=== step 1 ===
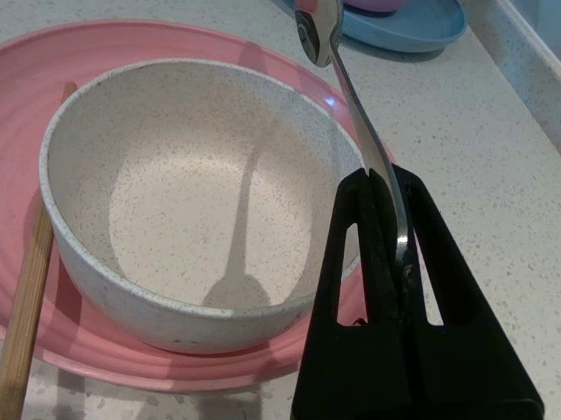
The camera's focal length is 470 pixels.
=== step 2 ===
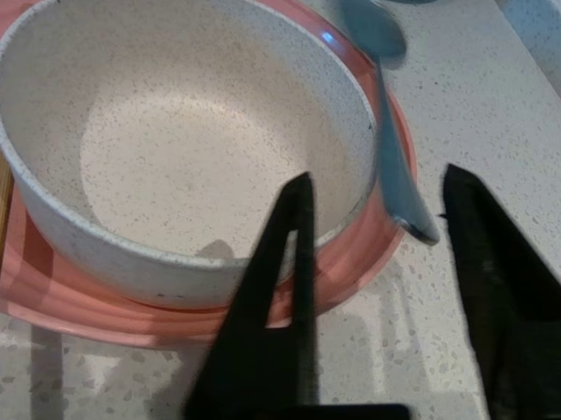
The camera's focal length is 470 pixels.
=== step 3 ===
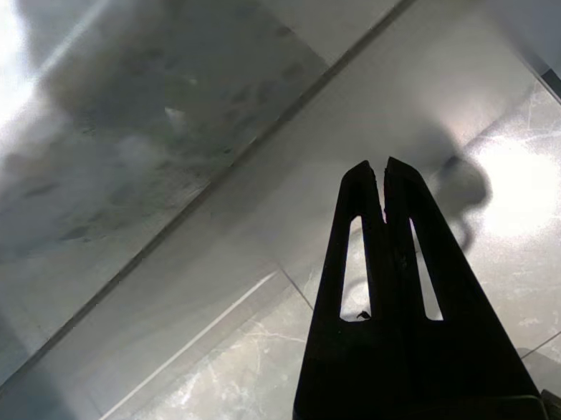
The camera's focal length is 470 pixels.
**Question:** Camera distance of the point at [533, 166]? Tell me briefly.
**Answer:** Looks like 78.3 cm.

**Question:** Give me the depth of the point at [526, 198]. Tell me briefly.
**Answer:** Close to 79.2 cm.

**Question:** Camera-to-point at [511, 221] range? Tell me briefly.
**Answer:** The depth is 80.5 cm.

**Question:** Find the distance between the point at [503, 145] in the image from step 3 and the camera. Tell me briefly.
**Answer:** Somewhere near 80.1 cm.

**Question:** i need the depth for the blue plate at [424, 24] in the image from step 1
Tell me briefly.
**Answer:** Roughly 41.4 cm.

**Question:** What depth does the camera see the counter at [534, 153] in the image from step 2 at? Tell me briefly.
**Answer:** Looks like 28.7 cm.

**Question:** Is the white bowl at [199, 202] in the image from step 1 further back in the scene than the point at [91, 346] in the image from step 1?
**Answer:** Yes

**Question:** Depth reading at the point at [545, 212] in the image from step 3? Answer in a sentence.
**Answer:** The point at [545, 212] in the image from step 3 sits about 77.9 cm away.

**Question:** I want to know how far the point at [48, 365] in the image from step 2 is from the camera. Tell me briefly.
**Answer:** Looks like 15.0 cm.

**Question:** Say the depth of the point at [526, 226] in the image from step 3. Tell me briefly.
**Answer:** Approximately 79.4 cm.

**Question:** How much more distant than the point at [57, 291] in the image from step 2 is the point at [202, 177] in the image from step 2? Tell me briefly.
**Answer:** Looks like 4.3 cm.

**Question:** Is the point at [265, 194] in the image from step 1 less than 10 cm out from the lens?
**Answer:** No

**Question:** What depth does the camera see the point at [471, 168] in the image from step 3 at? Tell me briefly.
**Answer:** 82.7 cm from the camera.

